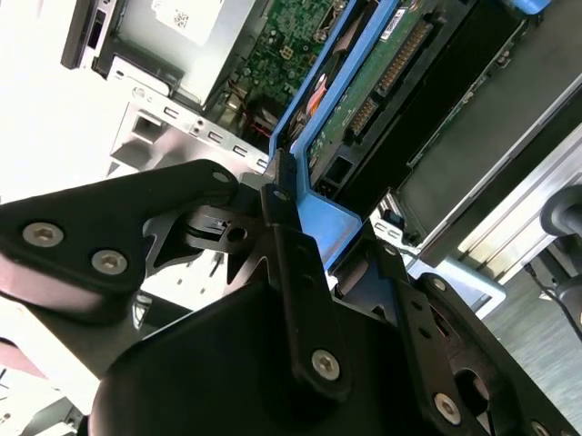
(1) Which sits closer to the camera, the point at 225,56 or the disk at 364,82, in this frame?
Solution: the disk at 364,82
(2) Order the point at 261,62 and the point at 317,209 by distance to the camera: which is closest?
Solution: the point at 317,209
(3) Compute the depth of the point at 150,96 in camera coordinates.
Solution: 27 cm
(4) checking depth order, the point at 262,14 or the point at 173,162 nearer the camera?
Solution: the point at 262,14
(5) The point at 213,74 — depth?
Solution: 27 cm
